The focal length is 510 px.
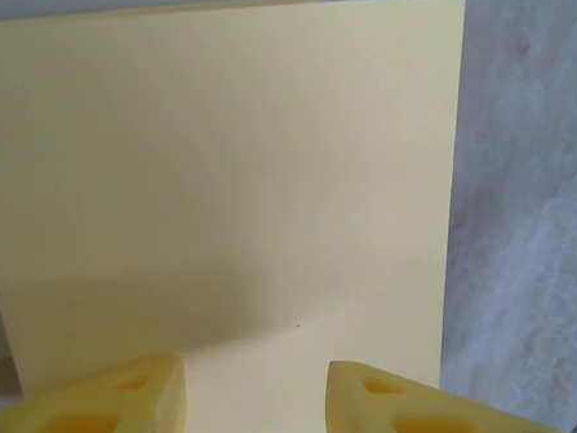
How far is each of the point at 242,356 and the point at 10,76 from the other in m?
0.067

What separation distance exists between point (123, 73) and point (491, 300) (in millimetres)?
247

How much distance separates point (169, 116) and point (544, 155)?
256 mm

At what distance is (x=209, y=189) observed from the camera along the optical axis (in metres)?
0.093

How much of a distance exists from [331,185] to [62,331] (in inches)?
2.34

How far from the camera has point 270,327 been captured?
0.107m

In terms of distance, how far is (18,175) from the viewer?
77mm

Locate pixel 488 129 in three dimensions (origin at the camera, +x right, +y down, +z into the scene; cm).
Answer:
(8.6, -3.7, 22.2)

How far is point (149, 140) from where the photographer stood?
8.4 centimetres

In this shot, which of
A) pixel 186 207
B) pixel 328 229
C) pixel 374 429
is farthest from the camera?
pixel 328 229

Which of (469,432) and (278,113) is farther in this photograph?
(278,113)

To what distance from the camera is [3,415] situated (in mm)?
66

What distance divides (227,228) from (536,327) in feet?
1.073

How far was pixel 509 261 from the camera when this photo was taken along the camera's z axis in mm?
283

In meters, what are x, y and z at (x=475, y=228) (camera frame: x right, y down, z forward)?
(0.085, 0.005, 0.238)

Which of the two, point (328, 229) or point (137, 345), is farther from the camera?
point (328, 229)

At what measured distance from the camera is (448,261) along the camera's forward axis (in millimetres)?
224

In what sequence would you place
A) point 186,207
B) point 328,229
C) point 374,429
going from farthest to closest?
1. point 328,229
2. point 186,207
3. point 374,429

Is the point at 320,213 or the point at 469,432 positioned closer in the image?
the point at 469,432

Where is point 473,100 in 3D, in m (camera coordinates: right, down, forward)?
(0.073, -0.046, 0.204)

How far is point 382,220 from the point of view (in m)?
0.122

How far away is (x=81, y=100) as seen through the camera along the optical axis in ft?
0.255

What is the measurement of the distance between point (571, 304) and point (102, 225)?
43.0 cm
